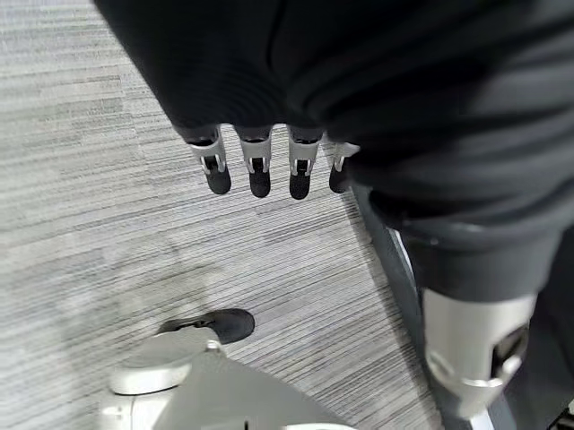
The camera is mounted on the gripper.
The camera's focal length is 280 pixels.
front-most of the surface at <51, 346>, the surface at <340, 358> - The surface at <51, 346>
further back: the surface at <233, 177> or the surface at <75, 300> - The surface at <233, 177>
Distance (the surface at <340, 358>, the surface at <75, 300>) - 55.3 cm
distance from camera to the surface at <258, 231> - 64.8 cm
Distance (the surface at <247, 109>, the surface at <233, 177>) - 59.1 cm
